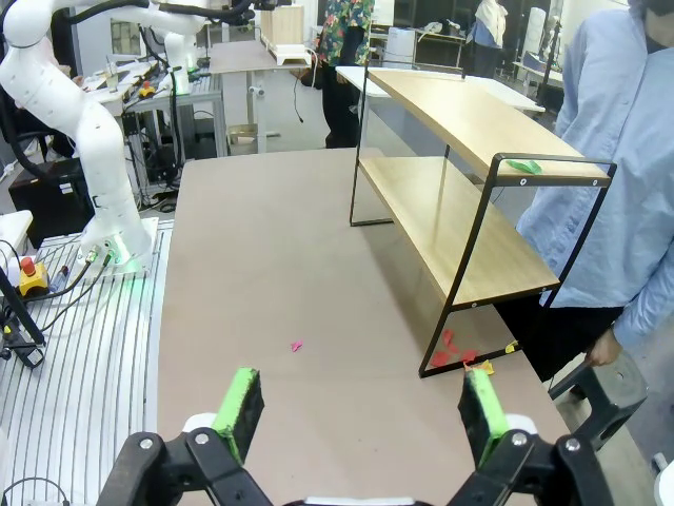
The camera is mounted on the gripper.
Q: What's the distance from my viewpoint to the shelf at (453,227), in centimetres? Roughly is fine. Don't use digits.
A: Fifty-eight centimetres
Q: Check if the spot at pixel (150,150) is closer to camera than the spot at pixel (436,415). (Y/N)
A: N
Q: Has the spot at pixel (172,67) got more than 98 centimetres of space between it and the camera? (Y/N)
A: Y
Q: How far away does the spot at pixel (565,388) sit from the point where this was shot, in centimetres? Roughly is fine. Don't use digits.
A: One hundred fifteen centimetres
